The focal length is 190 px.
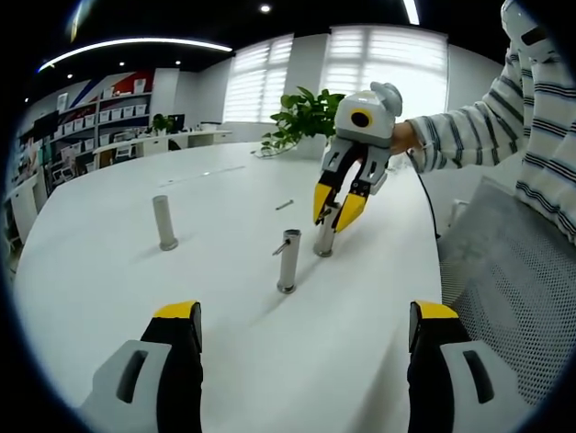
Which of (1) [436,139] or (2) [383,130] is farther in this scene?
(1) [436,139]

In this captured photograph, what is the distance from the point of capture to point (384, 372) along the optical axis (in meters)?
0.098

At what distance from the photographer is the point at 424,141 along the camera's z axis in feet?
0.776

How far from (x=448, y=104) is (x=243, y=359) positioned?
2.675m

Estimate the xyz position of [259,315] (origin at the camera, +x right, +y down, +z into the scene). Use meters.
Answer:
(-0.025, 0.084, 0.148)

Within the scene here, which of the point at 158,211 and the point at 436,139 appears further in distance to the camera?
the point at 436,139

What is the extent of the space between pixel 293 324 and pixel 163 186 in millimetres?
433

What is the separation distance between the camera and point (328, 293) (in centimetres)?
17.8

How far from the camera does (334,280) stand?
0.195m

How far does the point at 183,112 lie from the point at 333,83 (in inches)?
160.13

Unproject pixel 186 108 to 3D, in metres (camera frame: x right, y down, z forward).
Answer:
(-2.800, -2.880, 4.125)

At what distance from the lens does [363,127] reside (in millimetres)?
205

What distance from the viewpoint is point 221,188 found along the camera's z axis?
0.416 meters

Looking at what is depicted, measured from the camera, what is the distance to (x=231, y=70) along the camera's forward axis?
3.237 metres

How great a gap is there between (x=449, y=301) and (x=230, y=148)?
1.097 metres

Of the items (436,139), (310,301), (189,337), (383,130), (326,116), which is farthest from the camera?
(326,116)

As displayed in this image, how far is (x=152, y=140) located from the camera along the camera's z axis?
2.053 m
